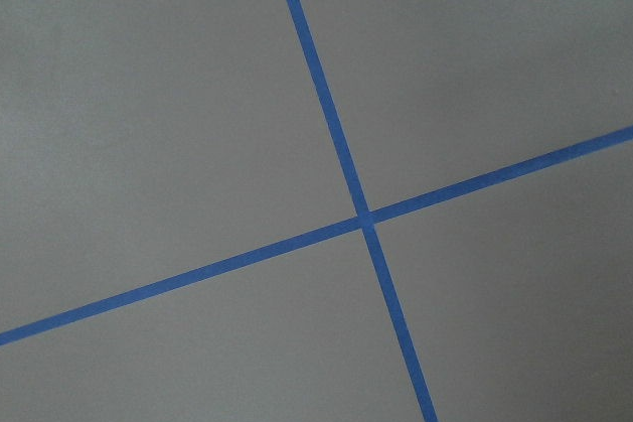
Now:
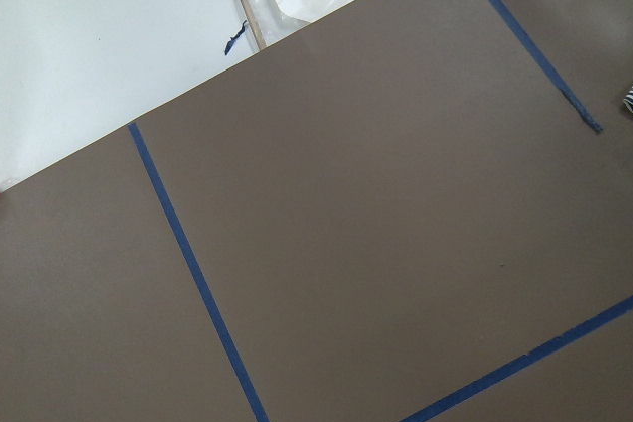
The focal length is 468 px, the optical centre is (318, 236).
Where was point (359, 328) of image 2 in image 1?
[472, 61]
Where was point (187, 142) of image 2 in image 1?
out of view
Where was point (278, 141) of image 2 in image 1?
out of view
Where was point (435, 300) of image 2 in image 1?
[571, 40]
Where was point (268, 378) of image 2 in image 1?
[352, 103]
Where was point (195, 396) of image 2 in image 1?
[263, 112]
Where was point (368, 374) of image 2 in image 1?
[473, 114]
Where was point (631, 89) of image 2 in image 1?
out of view
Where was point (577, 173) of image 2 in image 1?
out of view
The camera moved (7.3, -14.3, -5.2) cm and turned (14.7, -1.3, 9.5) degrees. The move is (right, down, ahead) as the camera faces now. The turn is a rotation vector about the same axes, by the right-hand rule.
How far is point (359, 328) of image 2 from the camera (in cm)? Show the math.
In image 1: (472, 61)
Lens distortion: small
Without the rotation = (472, 61) rotated by (-14.7, 1.3, -9.5) degrees = (454, 165)
Shift in y = 165 - 328 = -163 px
Pixels from centre = 165 - 236 = -71 px
Depth = (focal length * move down - pixels from centre * move ahead) / shift = (468 * (-14.3) - (-71) * (-5.2)) / (-163) = (-6692.4 - 369.2) / (-163) = -7061.6 / (-163) = 43.3 cm
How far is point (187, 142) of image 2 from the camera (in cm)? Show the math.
In image 1: out of view, so can't triangulate
Depth by eye: about 50.0 cm
